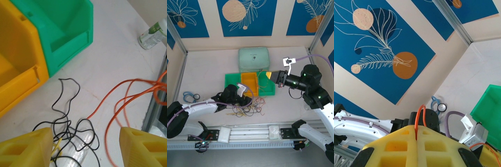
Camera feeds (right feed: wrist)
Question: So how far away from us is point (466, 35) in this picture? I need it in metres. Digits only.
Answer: 0.917

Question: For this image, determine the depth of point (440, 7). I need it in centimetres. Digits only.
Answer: 82.2

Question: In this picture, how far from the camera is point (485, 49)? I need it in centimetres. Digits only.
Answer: 75.8

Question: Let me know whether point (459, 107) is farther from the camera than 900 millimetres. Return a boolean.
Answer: false

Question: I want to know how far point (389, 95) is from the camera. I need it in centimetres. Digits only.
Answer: 80.3

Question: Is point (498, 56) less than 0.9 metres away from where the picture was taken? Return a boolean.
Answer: true

